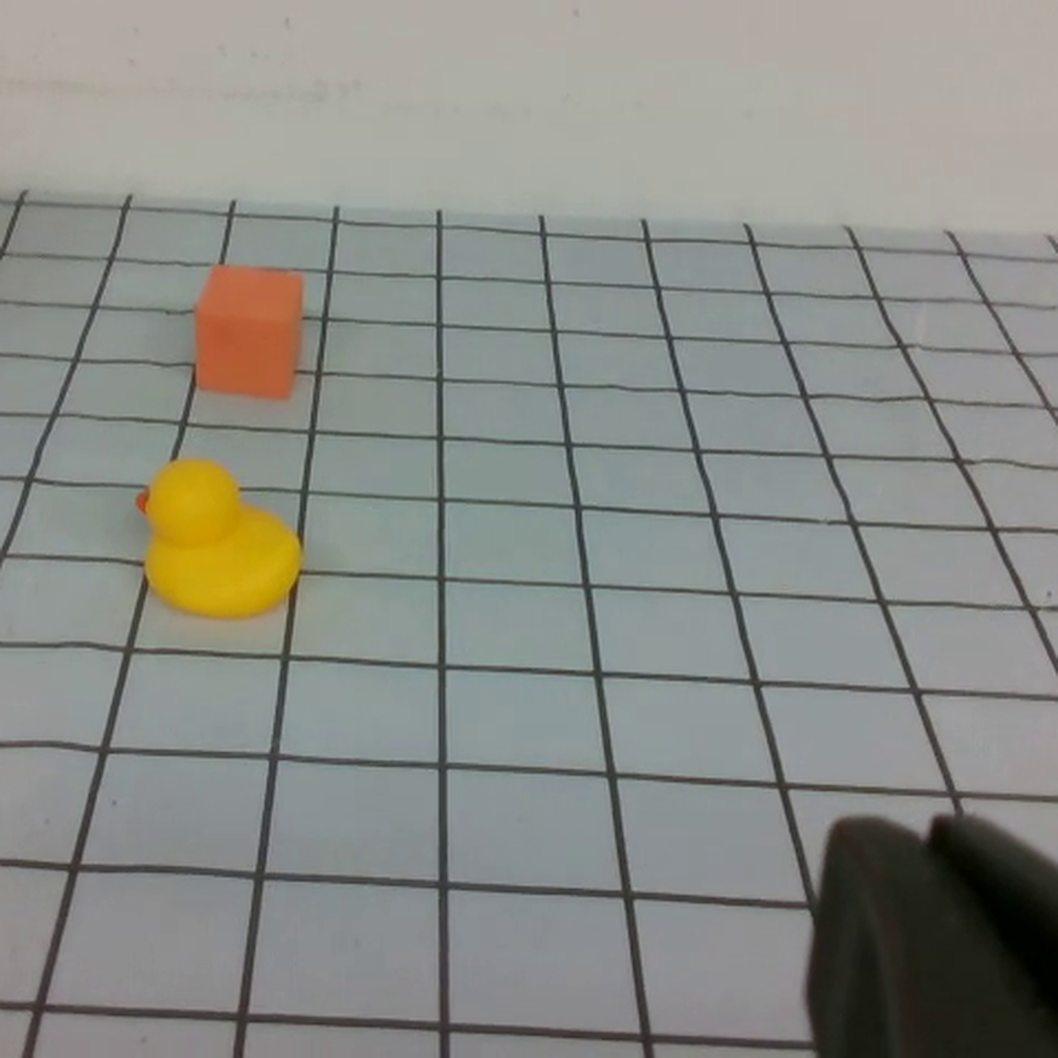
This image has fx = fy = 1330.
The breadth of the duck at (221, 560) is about 5.2 cm.
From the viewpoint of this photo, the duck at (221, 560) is 39.4 cm away.
